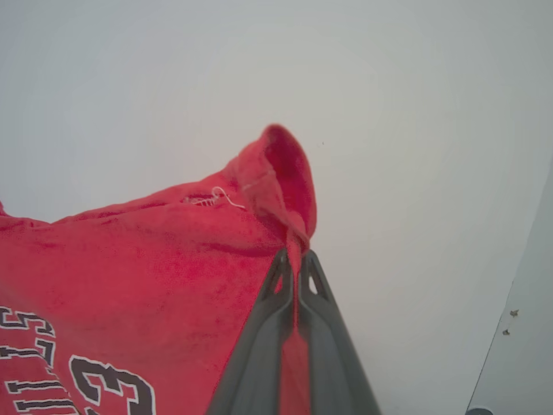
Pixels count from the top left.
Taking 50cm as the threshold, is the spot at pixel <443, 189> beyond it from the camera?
No.
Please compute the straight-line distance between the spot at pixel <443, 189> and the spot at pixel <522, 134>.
In the real scene, the spot at pixel <443, 189> and the spot at pixel <522, 134> are separated by 11cm, point to point.
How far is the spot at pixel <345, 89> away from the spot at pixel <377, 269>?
distance from the spot at pixel <345, 89> to the spot at pixel <377, 269> is roughly 21cm
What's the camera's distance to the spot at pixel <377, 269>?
The camera depth at the spot at pixel <377, 269> is 33cm.
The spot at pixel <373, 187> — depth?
The range from the camera to the spot at pixel <373, 187> is 30cm.
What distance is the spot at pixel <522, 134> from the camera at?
The distance between the lens and the spot at pixel <522, 134> is 28cm.
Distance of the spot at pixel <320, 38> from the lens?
Seen from the camera, the spot at pixel <320, 38> lies at a depth of 30cm.
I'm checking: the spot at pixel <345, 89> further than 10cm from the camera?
Yes.
